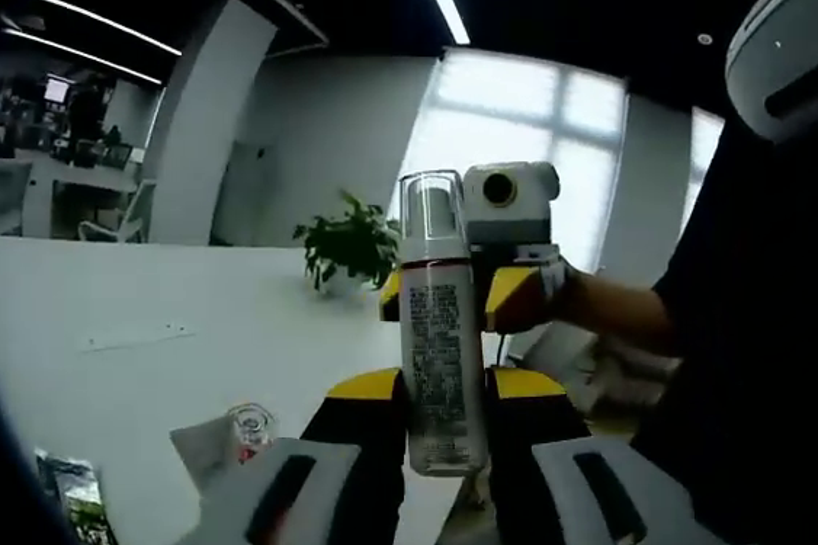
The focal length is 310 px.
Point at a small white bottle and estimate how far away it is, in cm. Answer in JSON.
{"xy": [440, 326], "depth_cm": 10.3}
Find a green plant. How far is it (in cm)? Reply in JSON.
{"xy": [359, 241], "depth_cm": 97.8}
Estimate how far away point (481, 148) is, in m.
2.529
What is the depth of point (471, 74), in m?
2.584
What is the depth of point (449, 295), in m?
0.106
